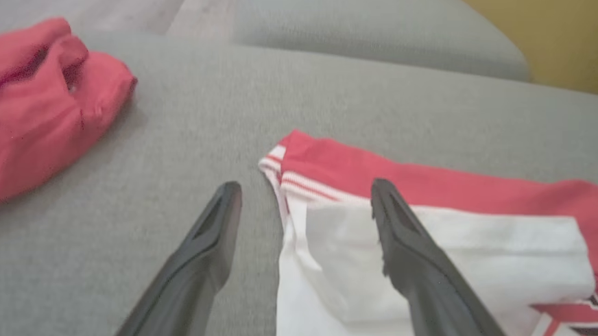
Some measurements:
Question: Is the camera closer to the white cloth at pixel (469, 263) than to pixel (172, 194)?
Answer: Yes

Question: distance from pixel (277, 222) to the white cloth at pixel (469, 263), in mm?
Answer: Roughly 98 mm in a straight line.

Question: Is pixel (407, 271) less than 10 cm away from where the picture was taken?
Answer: Yes

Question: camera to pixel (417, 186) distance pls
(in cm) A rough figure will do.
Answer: Roughly 21 cm from the viewpoint.

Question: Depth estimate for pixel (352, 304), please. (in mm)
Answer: 146 mm or so.

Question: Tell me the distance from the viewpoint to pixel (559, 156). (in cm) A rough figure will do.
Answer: The depth is 28 cm.

